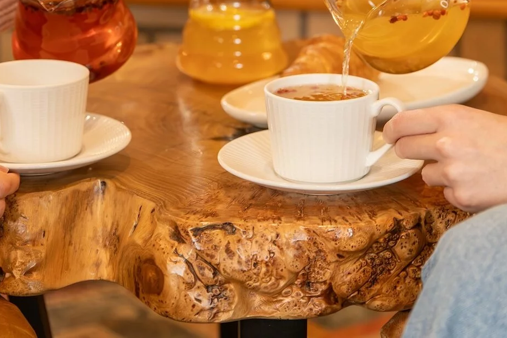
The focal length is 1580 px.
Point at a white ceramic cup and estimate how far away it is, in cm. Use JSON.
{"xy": [324, 130], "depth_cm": 114.9}
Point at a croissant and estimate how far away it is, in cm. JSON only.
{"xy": [328, 59], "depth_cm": 139.1}
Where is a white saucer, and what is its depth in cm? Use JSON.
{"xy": [400, 87], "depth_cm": 136.4}
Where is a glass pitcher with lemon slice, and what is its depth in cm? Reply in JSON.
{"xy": [231, 30], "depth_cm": 140.8}
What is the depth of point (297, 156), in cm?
116.1
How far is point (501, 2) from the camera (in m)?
2.046
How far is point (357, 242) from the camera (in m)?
1.127
